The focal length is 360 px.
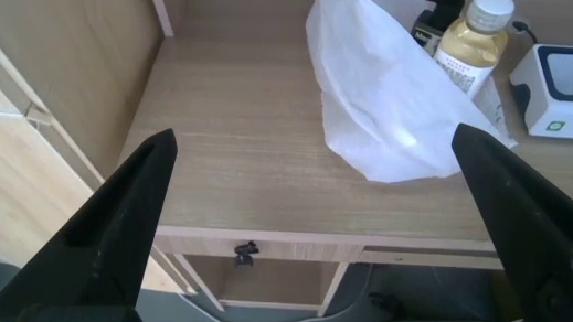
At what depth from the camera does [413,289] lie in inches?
43.01

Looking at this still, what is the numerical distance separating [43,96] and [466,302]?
115.4cm

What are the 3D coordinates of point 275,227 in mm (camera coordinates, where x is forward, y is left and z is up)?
(416, 12, -76)

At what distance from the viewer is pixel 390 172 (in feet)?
1.404

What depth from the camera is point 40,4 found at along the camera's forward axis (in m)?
0.348

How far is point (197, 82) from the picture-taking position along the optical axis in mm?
539

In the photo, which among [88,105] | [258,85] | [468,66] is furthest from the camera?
[258,85]

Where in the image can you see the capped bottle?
[475, 44]

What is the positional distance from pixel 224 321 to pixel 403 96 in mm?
876

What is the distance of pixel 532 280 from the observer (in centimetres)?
9.1

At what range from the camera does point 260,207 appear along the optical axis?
1.408ft

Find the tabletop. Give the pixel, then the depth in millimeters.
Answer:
(235,149), 475 millimeters

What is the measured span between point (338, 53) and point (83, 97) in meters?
0.311

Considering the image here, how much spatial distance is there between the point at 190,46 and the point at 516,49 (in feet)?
1.733

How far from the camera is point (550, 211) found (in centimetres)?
9.3

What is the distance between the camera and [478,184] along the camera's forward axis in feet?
0.383

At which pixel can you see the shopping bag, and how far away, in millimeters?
(378, 104), 414 millimeters

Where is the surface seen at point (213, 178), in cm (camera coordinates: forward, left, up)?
(44.9, 9.0, -2.2)

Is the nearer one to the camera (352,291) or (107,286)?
(107,286)

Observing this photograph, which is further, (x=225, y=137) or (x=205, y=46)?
(x=205, y=46)
